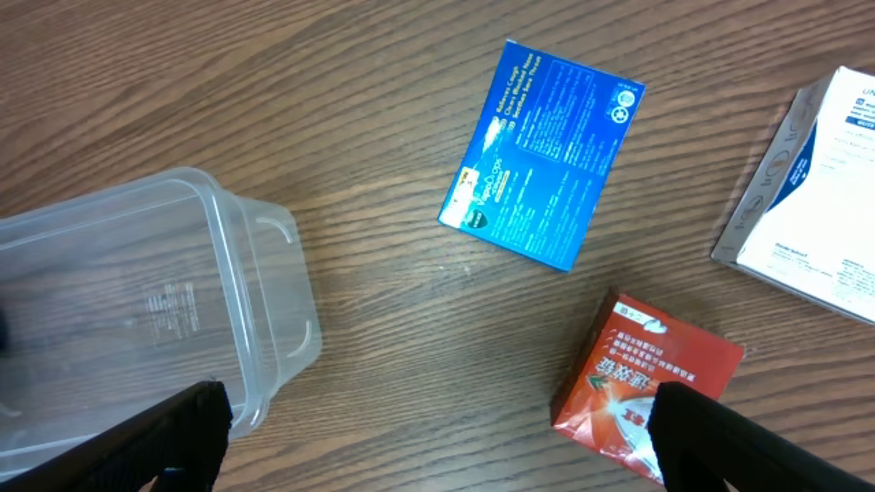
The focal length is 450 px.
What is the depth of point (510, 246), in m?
0.255
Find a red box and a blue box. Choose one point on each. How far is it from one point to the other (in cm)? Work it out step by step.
Red box: pixel (643, 383), depth ≈ 24.1 cm
Blue box: pixel (540, 157), depth ≈ 25.1 cm
Offset across the image ≈ 13.6 cm
Depth offset = 25.1 − 24.1 = 1.0 cm
Straight-line distance = √(offset across the image² + depth offset²) = √(13.6² + 1.0²) = 13.6 cm
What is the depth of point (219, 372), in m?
0.321
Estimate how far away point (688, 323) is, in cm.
23.8
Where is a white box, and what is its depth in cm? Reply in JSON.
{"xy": [807, 205], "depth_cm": 22.1}
